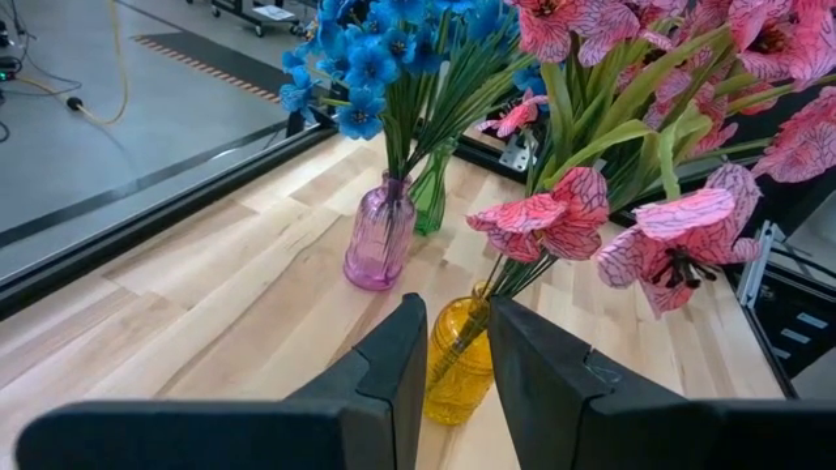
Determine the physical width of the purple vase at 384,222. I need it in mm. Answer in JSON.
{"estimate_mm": 59}

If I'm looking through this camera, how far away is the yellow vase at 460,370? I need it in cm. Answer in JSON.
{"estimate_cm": 32.2}

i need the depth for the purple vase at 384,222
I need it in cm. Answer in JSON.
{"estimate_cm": 41.8}

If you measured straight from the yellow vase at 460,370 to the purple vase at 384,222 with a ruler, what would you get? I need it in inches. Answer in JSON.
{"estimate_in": 6.5}

